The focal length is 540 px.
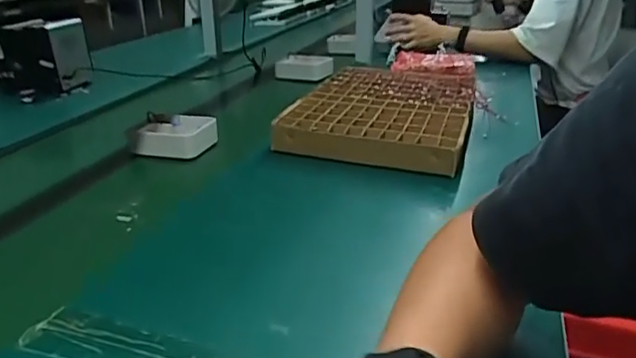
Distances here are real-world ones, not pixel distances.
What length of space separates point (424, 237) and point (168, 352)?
36.0 centimetres

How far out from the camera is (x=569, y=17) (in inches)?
51.77

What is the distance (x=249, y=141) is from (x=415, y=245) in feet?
2.788

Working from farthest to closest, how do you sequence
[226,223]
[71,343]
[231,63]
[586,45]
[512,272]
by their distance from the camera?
[231,63], [586,45], [226,223], [71,343], [512,272]

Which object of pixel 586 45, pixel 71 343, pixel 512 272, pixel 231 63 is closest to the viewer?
pixel 512 272

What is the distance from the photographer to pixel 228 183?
28.79 inches

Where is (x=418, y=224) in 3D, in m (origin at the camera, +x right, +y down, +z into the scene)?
(0.131, 0.059, 0.699)

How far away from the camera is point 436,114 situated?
0.885 m

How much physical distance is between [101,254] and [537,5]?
114.2 cm

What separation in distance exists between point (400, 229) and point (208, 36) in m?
0.962

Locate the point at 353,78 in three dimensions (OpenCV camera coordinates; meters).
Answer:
(0.072, -0.207, 1.100)

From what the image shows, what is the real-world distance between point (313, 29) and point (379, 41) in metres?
0.999

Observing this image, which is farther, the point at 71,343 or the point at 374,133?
the point at 374,133

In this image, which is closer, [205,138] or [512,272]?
[512,272]

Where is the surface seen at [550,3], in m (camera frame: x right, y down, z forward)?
(0.560, -0.423, 1.294)

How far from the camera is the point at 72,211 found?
0.679 metres

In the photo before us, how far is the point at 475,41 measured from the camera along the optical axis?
1479 mm

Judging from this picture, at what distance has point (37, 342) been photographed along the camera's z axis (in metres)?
0.452

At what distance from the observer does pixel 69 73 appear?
3.762ft

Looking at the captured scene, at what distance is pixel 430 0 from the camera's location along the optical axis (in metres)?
1.770

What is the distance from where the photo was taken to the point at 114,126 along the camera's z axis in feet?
4.004

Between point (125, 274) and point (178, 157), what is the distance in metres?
0.253
